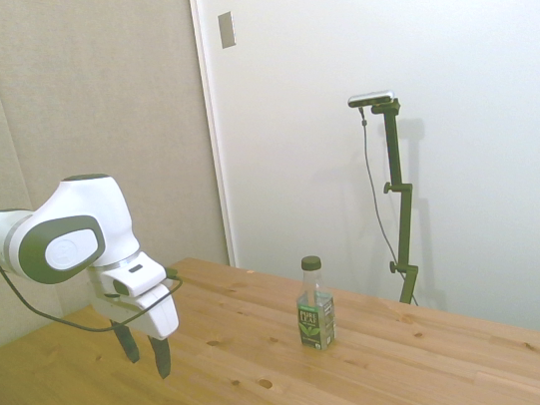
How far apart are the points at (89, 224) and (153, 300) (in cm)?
13.9
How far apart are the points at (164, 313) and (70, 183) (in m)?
0.226
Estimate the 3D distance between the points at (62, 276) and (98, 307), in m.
0.197
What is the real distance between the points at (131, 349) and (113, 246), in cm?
22.7
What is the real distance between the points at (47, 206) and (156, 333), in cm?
23.4
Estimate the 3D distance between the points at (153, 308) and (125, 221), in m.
0.133
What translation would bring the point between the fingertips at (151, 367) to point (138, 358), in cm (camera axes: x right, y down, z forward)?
-3.0, -0.6, 2.6
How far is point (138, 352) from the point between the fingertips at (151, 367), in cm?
4.3
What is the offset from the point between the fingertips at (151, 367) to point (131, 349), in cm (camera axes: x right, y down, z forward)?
-3.9, -2.6, 1.4
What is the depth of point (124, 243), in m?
0.584
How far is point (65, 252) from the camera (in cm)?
50.3
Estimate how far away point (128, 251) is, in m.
0.587
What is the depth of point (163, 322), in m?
0.572
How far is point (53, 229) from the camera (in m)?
0.492
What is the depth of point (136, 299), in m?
0.565
